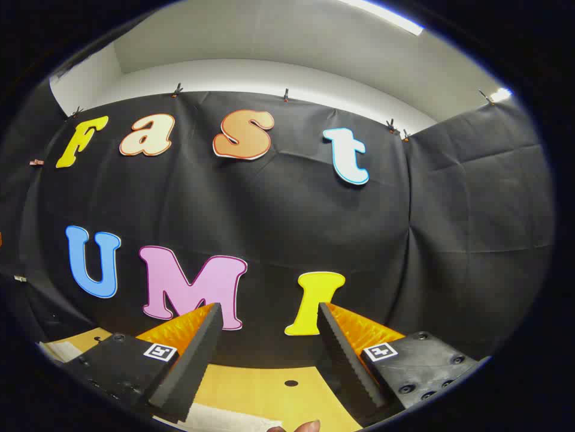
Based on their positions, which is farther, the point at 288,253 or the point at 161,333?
the point at 288,253

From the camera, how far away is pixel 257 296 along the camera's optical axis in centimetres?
55.8

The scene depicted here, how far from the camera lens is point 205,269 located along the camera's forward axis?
529mm

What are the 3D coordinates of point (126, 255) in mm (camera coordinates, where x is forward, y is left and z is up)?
(458, 529, -149)

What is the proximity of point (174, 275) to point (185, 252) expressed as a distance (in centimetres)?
9.3

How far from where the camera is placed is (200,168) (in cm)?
56.6

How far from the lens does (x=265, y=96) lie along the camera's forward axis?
0.673 metres

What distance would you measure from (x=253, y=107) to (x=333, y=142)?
35.6 centimetres

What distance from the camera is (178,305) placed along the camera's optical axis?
0.493m

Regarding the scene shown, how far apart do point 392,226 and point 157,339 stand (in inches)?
31.42

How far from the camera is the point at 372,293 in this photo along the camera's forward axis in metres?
0.644

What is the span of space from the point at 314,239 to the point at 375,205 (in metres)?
0.297

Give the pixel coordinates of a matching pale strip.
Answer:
(223,416)

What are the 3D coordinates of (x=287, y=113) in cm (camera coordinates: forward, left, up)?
(67.4, -1.1, 46.6)

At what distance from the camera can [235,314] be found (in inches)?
20.95

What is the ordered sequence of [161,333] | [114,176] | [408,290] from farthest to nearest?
[408,290]
[114,176]
[161,333]

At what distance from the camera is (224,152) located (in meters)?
0.580

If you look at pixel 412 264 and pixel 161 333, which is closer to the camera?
pixel 161 333
